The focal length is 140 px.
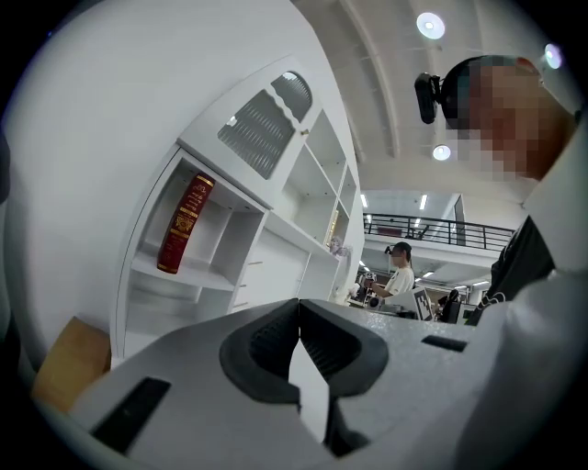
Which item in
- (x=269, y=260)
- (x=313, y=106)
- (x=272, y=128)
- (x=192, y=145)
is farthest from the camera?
(x=269, y=260)

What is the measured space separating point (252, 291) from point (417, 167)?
5.79 m

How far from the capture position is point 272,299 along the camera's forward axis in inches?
31.35

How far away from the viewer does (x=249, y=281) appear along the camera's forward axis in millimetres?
656

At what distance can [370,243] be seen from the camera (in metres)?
4.13

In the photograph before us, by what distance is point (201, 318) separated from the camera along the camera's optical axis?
1.322 ft

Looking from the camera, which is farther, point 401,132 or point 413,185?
point 413,185

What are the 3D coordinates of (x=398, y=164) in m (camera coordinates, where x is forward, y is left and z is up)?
(3.856, -3.555, 2.401)

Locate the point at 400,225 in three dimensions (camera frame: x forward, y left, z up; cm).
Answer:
(437.8, -383.5, 31.7)

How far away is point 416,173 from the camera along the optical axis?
142.60 inches

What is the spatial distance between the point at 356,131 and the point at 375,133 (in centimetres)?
60.0

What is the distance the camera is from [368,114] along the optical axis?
9.342ft

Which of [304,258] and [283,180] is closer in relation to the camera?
[283,180]

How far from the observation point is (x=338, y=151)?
80.2 cm

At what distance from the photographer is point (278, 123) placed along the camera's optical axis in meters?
0.37

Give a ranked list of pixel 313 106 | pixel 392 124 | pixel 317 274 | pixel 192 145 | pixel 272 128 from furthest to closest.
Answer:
1. pixel 392 124
2. pixel 317 274
3. pixel 313 106
4. pixel 272 128
5. pixel 192 145

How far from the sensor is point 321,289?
3.041 feet

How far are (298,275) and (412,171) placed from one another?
5.43m

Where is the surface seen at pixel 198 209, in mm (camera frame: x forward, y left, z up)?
(263, 209, 53)

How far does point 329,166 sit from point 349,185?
0.29 metres

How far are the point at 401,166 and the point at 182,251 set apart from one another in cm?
579.9

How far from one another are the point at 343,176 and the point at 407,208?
548.5 cm

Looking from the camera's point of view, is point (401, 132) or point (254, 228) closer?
point (254, 228)
